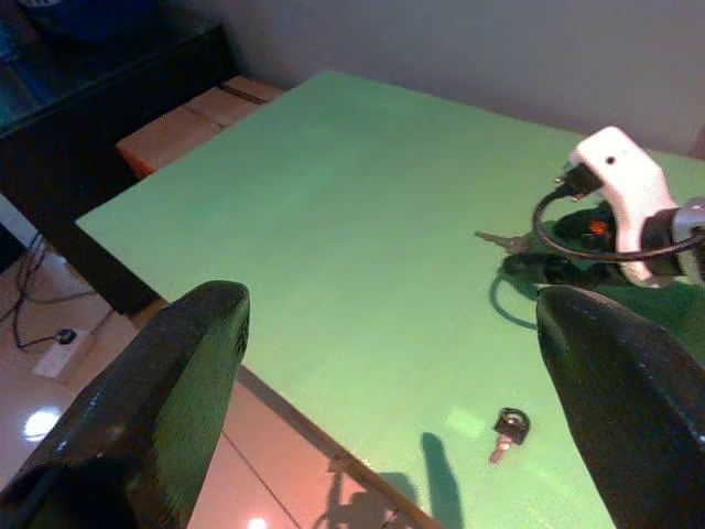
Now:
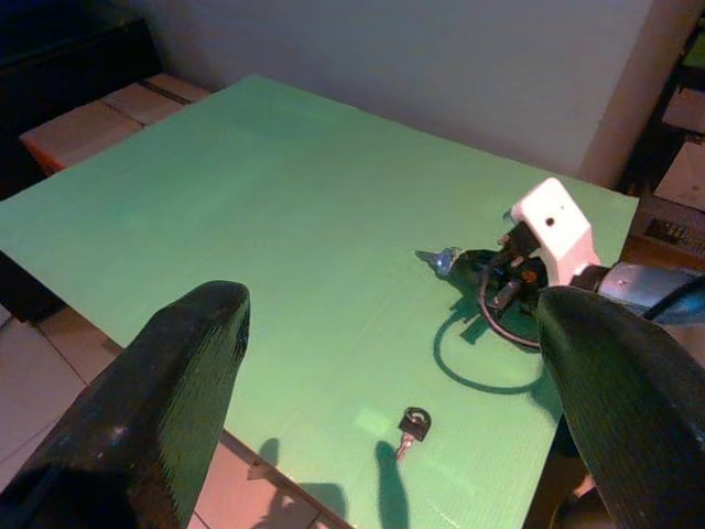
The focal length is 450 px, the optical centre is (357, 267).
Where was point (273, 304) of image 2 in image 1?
[356, 298]
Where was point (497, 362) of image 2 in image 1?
hidden
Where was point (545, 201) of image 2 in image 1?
moved
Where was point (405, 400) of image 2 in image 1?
[500, 400]
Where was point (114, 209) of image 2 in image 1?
[200, 208]
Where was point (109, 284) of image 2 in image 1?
[199, 280]
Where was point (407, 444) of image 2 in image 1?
[503, 447]
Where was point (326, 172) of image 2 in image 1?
[404, 163]
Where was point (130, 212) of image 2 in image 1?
[215, 209]
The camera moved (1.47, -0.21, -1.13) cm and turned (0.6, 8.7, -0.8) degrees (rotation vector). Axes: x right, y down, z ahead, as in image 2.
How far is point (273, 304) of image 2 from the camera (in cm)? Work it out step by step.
Same point in image 1: (356, 298)
Lens distortion: small
Corrected for the turn = (356, 298) rotated by (-0.6, -8.7, 0.8) degrees = (287, 303)
Shift in x = 287 − 273 = 14 px
Pixels from centre = 287 − 357 = -70 px
Depth = (focal length × move right − pixels from centre × move ahead) / shift = (450 × 1.47 − (-70) × (-1.13)) / 14 = (661.5 − 79.1) / 14 = 582.4 / 14 = 41.6 cm
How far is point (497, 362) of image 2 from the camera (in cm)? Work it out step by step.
Same point in image 1: hidden, so can't triangulate
Depth by eye ≈ 37.5 cm
